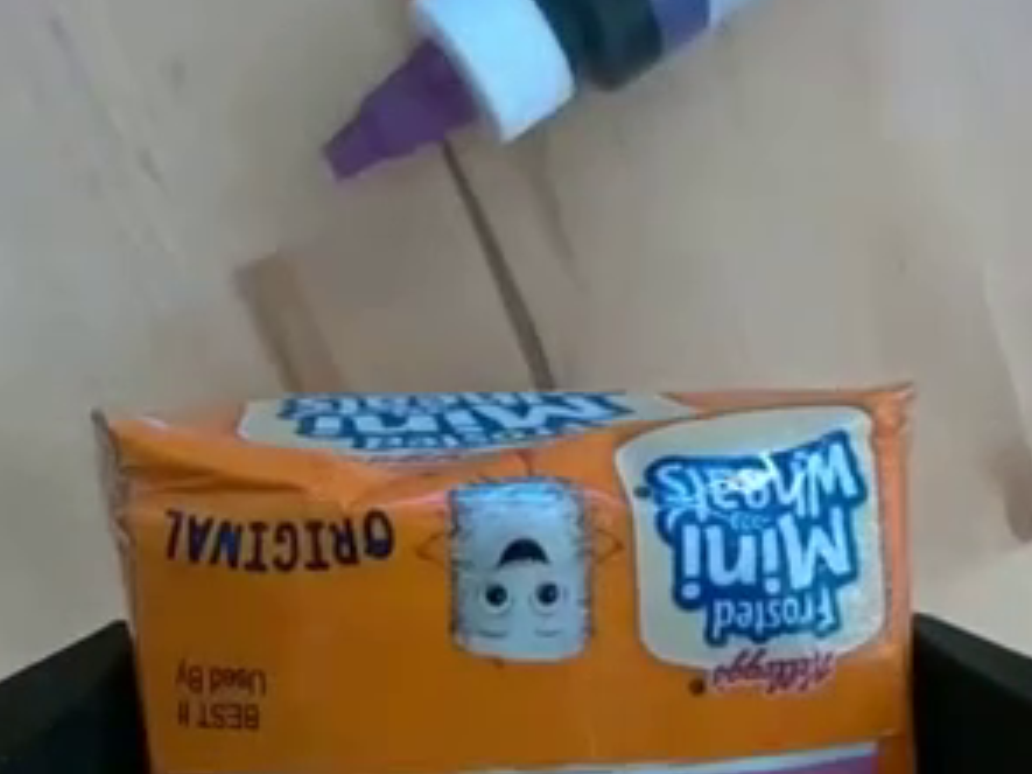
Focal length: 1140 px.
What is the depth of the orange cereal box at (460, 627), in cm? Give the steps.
True size ≈ 6.2 cm
Edges: (137, 648), (909, 600)
Apparent size = √((909 − 137)² + (648 − 600)²) = 773 px
Distance = focal length × true size ÷ apparent size = 1140 × 6.2 ÷ 773 = 9.1 cm
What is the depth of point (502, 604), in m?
0.087
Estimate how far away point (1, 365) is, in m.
0.203
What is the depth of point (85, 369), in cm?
20.5
